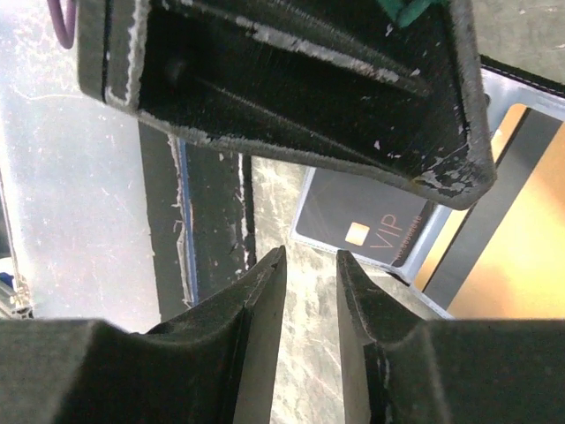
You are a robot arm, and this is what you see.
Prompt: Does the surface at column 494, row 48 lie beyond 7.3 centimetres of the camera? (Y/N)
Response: Y.

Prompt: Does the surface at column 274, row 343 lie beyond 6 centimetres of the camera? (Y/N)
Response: Y.

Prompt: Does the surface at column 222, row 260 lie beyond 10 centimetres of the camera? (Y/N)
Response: Y.

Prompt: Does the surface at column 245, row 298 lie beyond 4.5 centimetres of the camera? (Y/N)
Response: Y.

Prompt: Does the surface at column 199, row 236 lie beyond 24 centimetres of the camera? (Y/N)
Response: Y.

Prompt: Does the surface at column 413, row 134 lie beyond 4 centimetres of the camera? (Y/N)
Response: Y.

